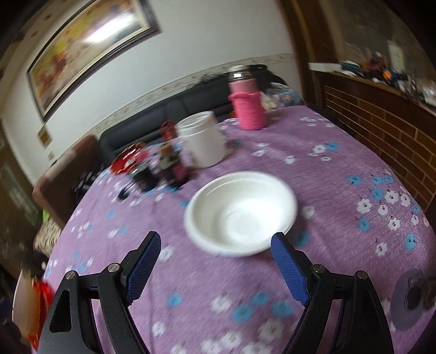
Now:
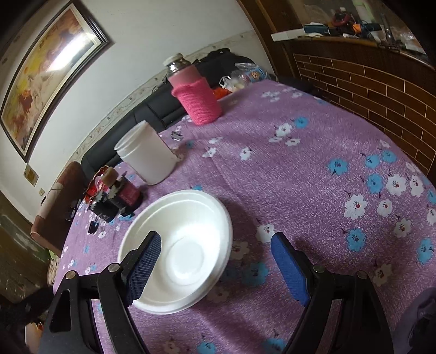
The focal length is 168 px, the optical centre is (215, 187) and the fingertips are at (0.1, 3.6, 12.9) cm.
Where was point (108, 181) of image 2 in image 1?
[165, 153]
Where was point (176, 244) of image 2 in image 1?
[235, 212]
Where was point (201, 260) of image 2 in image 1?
[256, 229]
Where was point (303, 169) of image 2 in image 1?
[332, 177]
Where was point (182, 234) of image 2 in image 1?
[243, 206]
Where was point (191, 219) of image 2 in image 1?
[254, 195]
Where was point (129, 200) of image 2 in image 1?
[178, 175]
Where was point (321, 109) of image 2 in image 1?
[347, 140]
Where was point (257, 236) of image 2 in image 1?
[301, 213]
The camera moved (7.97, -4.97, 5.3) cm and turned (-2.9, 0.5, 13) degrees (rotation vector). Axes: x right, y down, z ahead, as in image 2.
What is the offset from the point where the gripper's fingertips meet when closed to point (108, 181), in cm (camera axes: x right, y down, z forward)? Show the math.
In image 1: (165, 153)
Lens distortion: too large to triangulate
Depth by eye ≈ 26.1 cm
Right of the camera ≈ -19.6 cm
Down from the camera ≈ -1.1 cm
Offset = (right, down, depth) − fingertips = (-19.6, -1.1, 26.1) − (0.1, 3.6, 12.9) = (-19.7, -4.7, 13.2) cm
Would closing now pinch that exact spot? no
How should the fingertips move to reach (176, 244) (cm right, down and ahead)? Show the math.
In image 1: (235, 212)
Lens distortion: small
With the camera's turn undone = (235, 212) rotated by (2.9, -0.5, -13) degrees = (238, 198)
Shift in x = 238 − 176 = 62 px
Pixels from centre = 238 − 215 = 23 px
Depth = (focal length × move right − pixels from centre × move ahead) ÷ shift = (168 × 7.97 − 23 × 5.3) ÷ 62 = (1338.96 − 121.9) ÷ 62 = 1217.06 ÷ 62 = 19.6 cm
Right of the camera ≈ -4.9 cm
Down from the camera ≈ 7.1 cm
Offset = (right, down, depth) − fingertips = (-4.9, 7.1, 19.6) − (0.1, 3.6, 12.9) = (-5.0, 3.5, 6.7) cm
Would closing now pinch that exact spot? no
